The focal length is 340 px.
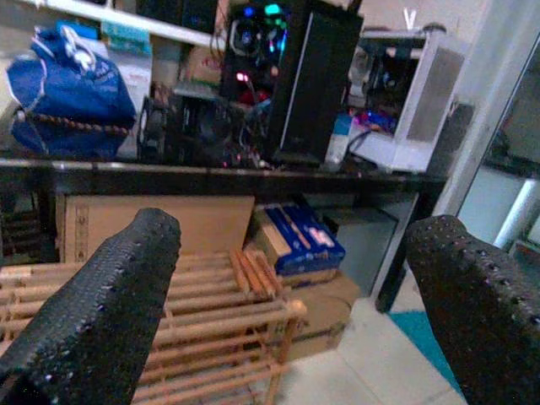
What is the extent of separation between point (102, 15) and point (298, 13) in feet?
2.03

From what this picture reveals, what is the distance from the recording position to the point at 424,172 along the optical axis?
1.25 metres

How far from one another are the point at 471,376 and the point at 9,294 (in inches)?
29.89

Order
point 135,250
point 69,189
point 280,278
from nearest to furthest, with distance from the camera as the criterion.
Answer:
point 135,250 → point 69,189 → point 280,278

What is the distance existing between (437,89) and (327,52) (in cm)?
43.4

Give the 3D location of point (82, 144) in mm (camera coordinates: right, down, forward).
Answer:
(-469, -134, 847)

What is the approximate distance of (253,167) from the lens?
0.89 metres

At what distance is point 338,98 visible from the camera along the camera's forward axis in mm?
910

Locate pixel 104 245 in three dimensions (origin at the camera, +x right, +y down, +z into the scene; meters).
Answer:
(-0.043, 0.012, 0.089)

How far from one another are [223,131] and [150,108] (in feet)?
0.80

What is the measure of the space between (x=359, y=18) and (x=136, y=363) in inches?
36.55

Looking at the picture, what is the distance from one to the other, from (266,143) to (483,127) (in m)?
1.07

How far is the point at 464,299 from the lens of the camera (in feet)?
0.24

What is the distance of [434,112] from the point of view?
3.583ft

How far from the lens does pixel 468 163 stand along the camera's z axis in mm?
1446

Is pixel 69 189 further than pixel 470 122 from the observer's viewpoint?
No

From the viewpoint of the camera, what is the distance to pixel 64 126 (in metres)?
0.87

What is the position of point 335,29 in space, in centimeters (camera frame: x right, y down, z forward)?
(15.6, -40.9, 82.3)

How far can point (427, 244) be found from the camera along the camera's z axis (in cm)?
9.0

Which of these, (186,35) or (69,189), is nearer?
(69,189)

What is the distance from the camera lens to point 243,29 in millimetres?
1081

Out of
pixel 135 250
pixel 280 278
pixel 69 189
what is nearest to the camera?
pixel 135 250

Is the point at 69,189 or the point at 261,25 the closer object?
the point at 69,189
